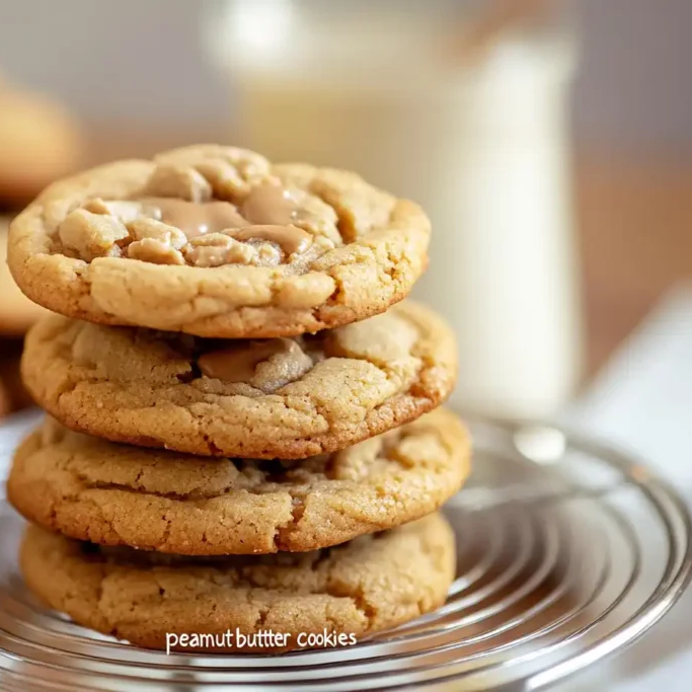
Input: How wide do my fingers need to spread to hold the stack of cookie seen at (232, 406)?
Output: about 8.1 cm
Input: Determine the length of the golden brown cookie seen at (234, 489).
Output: about 8.1 cm
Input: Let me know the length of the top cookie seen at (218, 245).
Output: about 7.4 cm
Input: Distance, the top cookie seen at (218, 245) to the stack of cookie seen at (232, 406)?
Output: about 2.9 cm
